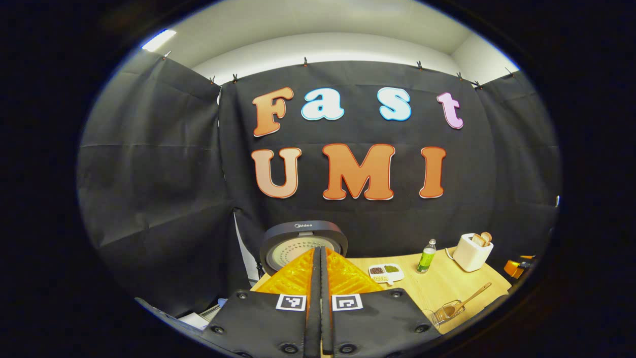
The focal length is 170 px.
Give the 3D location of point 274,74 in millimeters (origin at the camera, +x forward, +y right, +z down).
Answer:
(854, -292, -797)

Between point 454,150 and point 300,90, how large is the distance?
39.33 inches

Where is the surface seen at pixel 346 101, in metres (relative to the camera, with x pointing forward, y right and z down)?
(0.792, 0.160, -0.482)

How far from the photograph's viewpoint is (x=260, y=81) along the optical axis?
871 millimetres

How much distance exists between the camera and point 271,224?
0.98 metres

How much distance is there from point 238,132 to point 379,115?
0.88 m

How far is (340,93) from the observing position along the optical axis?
79.5cm

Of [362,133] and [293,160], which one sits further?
[293,160]

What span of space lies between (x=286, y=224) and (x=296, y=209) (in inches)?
22.25

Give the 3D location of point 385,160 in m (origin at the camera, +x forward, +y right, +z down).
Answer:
(0.769, 0.340, -0.109)

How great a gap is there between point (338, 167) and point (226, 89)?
1.08 metres

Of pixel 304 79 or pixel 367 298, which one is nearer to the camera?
pixel 367 298

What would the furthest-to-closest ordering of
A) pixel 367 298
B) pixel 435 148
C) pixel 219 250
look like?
1. pixel 219 250
2. pixel 435 148
3. pixel 367 298

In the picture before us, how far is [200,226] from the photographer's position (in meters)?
0.68

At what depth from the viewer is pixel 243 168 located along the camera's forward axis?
0.98 meters

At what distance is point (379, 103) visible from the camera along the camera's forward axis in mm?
751

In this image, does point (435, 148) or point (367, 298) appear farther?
point (435, 148)

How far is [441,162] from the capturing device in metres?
0.71

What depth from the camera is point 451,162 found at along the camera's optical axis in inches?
27.22

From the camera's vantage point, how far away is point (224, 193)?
0.93 metres

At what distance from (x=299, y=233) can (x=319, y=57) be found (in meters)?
1.16

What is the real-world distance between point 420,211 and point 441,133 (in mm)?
521

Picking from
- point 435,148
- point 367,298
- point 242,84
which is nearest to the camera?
point 367,298
